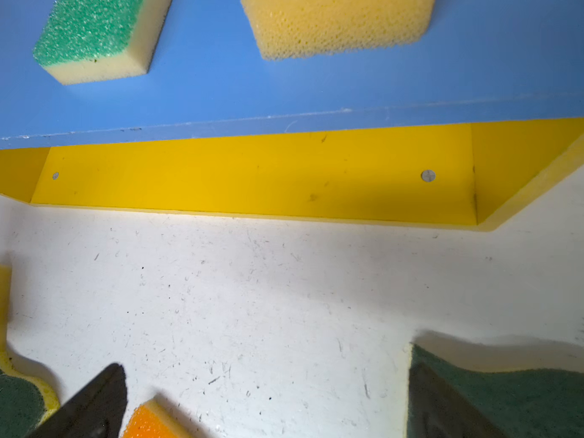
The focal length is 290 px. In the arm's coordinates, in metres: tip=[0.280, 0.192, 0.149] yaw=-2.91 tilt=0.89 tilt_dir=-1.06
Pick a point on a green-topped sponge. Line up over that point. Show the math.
Green-topped sponge: pixel (106, 19)
Where the gripper would land: (323, 351)
Error right in the picture ≈ -0.078 m
Error up in the picture ≈ 0.155 m
Picture right, in the arm's axes = (cos(yaw), sin(yaw)) = (cos(-2.91), sin(-2.91)) = (-0.973, -0.230)
Picture up, in the arm's axes = (-sin(yaw), cos(yaw)) = (0.230, -0.973)
Move = error right × picture right + error up × picture up = -0.078 × (-0.973, -0.230) + 0.155 × (0.230, -0.973) = (0.112, -0.133) m
Target = tip + move = (0.280, 0.192) + (0.112, -0.133) = (0.392, 0.059) m
Distance to move = √(0.112² + (-0.133)²) = 0.174 m
Lined up before the move (within 0.02 m)? 0.174 ≥ 0.02, so no
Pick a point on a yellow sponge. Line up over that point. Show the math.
Yellow sponge: pixel (315, 9)
Where the gripper would land: (323, 351)
Error right in the picture ≈ 0.029 m, after correcting for the viewing angle (in raw pixels, the point is left of the landing spot)
Error up in the picture ≈ 0.118 m
Picture right, in the arm's axes = (cos(yaw), sin(yaw)) = (cos(-2.91), sin(-2.91)) = (-0.973, -0.230)
Picture up, in the arm's axes = (-sin(yaw), cos(yaw)) = (0.230, -0.973)
Move = error right × picture right + error up × picture up = 0.029 × (-0.973, -0.230) + 0.118 × (0.230, -0.973) = (-0.001, -0.121) m
Target = tip + move = (0.280, 0.192) + (-0.001, -0.121) = (0.279, 0.071) m
Distance to move = √((-0.001)² + (-0.121)²) = 0.121 m
Lined up before the move (within 0.02 m)? 0.121 ≥ 0.02, so no
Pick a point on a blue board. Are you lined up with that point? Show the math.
Blue board: pixel (518, 53)
Where the gripper would land: (323, 351)
Error right in the picture ≈ 0.093 m
Error up in the picture ≈ 0.094 m
Picture right, in the arm's axes = (cos(yaw), sin(yaw)) = (cos(-2.91), sin(-2.91)) = (-0.973, -0.230)
Picture up, in the arm's axes = (-sin(yaw), cos(yaw)) = (0.230, -0.973)
Move = error right × picture right + error up × picture up = 0.093 × (-0.973, -0.230) + 0.094 × (0.230, -0.973) = (-0.069, -0.113) m
Target = tip + move = (0.280, 0.192) + (-0.069, -0.113) = (0.211, 0.079) m
Distance to move = √((-0.069)² + (-0.113)²) = 0.132 m
Lined up (within 0.02 m)? 0.132 ≥ 0.02, so no
